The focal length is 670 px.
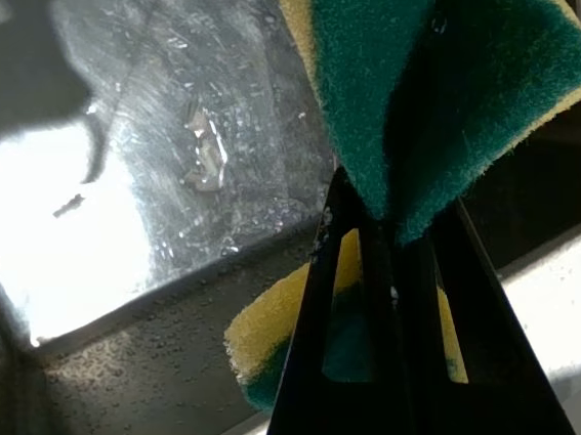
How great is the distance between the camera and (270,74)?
54.7cm

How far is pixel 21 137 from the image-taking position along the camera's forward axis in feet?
1.563

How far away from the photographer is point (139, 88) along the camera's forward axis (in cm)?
50.7

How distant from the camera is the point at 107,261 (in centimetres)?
50.7

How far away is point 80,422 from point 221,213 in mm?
198

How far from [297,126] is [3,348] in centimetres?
27.6

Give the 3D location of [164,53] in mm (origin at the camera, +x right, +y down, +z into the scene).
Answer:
(-95, -125, 512)

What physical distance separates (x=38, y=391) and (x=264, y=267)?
0.181m

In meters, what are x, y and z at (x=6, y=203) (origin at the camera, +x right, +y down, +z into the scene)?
(-0.197, -0.010, 0.476)

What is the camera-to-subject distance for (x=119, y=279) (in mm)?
512

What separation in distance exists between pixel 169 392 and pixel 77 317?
0.137m

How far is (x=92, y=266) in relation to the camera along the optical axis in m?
0.503

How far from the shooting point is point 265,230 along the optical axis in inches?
21.85

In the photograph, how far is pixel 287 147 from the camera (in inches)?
21.91

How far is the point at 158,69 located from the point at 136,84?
0.021 meters

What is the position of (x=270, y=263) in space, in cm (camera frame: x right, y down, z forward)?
(-1.6, 3.6, 53.1)

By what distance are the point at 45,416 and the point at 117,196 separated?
165 millimetres

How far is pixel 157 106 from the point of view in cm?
51.2
